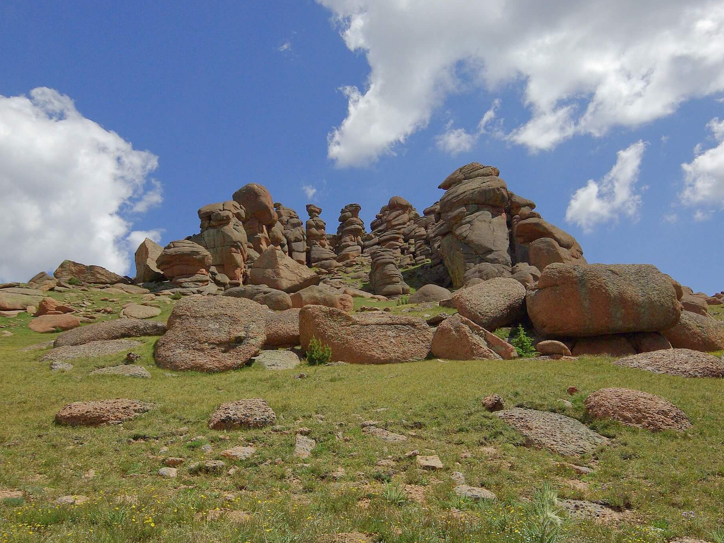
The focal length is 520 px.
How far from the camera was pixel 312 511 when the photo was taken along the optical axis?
684 centimetres

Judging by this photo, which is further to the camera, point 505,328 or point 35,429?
point 505,328

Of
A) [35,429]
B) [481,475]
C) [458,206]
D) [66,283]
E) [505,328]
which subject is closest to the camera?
[481,475]

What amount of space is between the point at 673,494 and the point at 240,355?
1567cm

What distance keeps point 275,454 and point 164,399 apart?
5.45 meters

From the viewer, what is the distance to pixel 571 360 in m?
19.5

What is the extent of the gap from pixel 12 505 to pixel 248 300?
16429 millimetres

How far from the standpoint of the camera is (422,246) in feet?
246

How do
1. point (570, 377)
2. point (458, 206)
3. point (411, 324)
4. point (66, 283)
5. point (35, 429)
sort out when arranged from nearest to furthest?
point (35, 429), point (570, 377), point (411, 324), point (66, 283), point (458, 206)

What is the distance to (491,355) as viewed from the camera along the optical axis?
838 inches

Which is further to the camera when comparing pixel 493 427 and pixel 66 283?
pixel 66 283

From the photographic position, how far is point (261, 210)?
6220cm

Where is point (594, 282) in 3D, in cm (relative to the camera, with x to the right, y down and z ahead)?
(1035, 58, 2392)

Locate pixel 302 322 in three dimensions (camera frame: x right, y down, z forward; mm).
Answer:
(-2621, 2246, 22455)

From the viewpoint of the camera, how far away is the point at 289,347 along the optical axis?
23.3m

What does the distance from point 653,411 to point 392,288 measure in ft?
144

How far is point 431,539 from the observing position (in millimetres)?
5836

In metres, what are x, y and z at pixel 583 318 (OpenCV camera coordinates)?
(9.94, 2.19, 23.95)

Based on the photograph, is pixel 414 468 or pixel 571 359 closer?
pixel 414 468

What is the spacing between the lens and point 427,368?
1859 centimetres

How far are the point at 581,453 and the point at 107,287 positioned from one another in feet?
151

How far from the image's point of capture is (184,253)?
5031cm

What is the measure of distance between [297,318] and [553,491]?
1736cm
